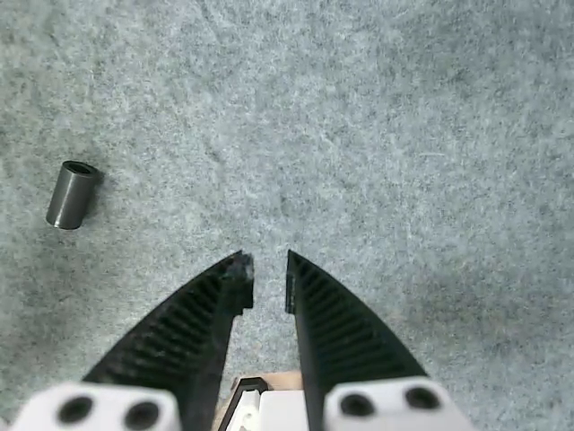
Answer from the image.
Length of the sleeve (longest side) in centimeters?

3.8 centimeters

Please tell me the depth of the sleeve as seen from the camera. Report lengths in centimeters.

21.5 centimeters

